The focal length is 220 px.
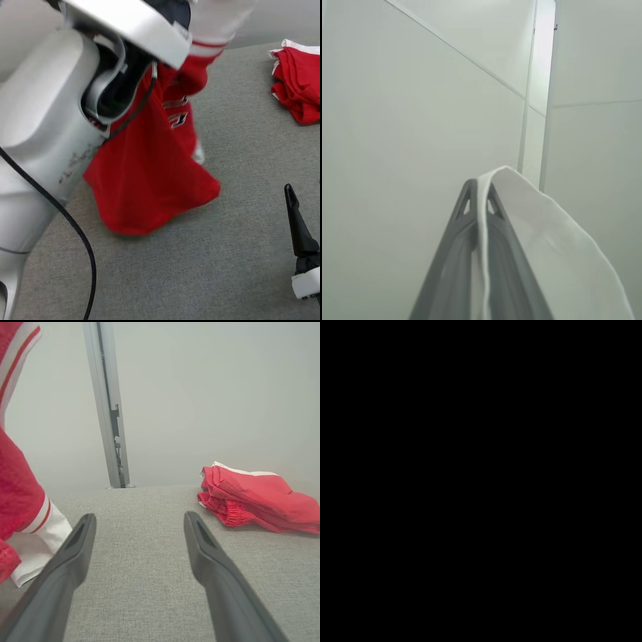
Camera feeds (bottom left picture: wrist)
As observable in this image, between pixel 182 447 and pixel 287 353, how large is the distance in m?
0.359

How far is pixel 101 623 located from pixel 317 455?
32.12 inches

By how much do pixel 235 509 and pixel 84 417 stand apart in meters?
0.536

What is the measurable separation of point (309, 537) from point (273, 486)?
9.4 cm

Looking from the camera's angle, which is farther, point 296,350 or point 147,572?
point 296,350

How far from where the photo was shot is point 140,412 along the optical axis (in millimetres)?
662

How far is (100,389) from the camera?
628 mm

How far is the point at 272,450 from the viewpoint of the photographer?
28.83 inches

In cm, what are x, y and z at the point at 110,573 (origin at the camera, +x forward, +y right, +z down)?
(22.7, -5.4, 9.9)

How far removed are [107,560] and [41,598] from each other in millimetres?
197

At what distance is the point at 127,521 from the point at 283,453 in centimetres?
61.9

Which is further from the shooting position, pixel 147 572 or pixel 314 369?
pixel 314 369

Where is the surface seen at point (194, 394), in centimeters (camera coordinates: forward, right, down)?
(65.2, 9.5, -24.5)

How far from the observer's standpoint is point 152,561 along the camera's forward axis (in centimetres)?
24.2

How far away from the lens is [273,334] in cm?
60.6

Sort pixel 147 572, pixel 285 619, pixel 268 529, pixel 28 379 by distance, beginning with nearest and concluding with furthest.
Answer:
pixel 285 619 < pixel 147 572 < pixel 268 529 < pixel 28 379

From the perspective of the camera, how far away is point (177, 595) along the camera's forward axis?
203mm

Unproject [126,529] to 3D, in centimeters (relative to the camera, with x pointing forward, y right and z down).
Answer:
(29.8, -4.8, 6.6)

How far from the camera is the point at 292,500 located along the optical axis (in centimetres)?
29.3

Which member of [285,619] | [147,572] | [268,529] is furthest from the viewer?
[268,529]

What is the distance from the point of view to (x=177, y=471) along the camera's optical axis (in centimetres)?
74.6

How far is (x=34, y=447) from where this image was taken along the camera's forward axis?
675 millimetres

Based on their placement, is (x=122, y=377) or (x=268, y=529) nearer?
(x=268, y=529)
